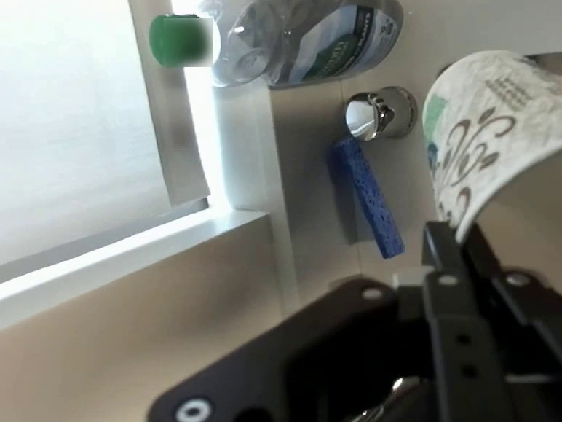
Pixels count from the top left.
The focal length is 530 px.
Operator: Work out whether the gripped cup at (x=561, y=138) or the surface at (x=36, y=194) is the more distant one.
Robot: the surface at (x=36, y=194)
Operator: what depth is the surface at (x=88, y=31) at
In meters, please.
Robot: about 0.434 meters
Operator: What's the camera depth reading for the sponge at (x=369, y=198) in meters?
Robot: about 0.457 meters
